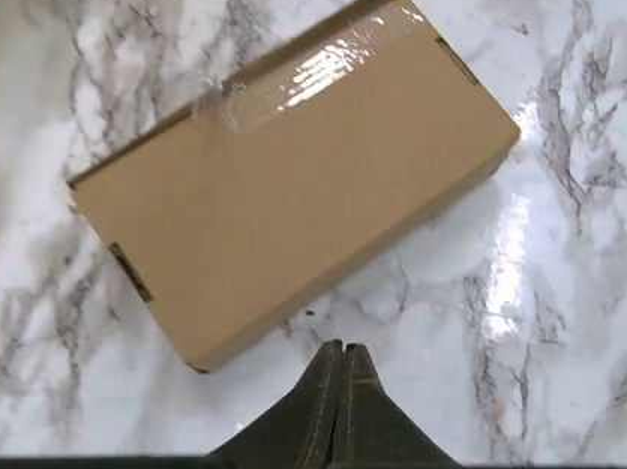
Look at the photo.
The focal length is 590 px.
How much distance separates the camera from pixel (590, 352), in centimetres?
28.5cm.
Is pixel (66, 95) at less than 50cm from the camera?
Yes.
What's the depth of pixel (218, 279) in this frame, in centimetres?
24.7cm.
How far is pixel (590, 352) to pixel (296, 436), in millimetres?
248mm.
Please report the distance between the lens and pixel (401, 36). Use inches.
11.1in.
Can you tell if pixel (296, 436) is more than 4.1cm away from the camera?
Yes.
